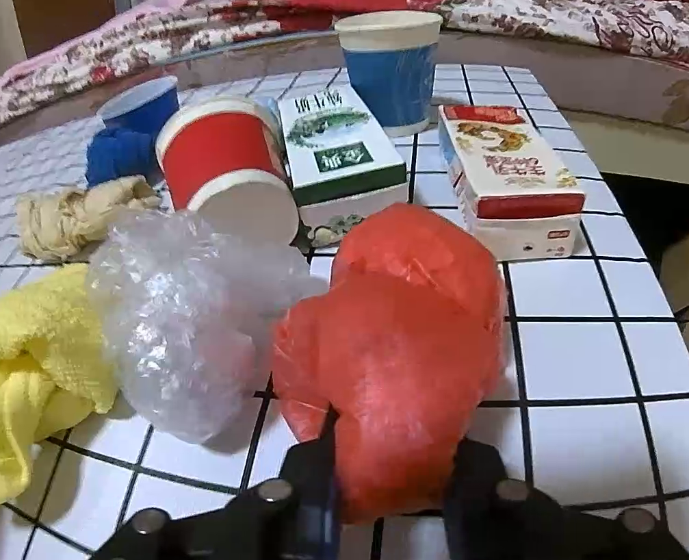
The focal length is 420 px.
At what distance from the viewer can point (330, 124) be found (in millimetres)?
226

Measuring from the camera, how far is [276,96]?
1.300 ft

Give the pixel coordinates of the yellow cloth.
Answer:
(34, 364)

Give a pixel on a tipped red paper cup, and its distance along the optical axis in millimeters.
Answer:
(226, 166), 174 millimeters

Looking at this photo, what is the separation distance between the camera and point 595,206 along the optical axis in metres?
0.20

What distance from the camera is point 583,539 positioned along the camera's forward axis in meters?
0.06

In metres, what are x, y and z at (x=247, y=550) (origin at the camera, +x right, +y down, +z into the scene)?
(-0.018, 0.047, 0.061)

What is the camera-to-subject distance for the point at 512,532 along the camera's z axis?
0.07 meters

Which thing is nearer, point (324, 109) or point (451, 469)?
point (451, 469)

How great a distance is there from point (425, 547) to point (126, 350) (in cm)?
11.2

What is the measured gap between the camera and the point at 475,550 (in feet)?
0.21

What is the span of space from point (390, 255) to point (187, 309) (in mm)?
66

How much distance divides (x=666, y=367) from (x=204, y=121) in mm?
239

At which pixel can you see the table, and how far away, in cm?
[590, 378], 13.0 cm

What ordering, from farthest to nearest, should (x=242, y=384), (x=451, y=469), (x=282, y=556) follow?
(x=242, y=384) → (x=451, y=469) → (x=282, y=556)

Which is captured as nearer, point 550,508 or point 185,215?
point 550,508

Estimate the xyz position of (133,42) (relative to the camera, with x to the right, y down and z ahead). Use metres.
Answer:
(-0.334, -0.365, 0.514)

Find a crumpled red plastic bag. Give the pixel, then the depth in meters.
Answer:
[398,324], 0.102 meters

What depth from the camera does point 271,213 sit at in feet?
0.59

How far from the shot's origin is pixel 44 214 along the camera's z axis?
232mm

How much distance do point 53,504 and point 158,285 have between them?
105 millimetres
